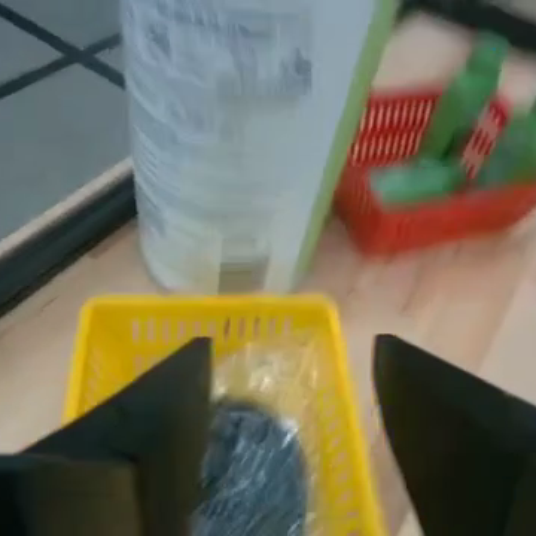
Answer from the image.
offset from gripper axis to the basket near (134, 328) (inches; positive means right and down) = (-2.6, 1.8)
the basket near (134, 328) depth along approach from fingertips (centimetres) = 10.5
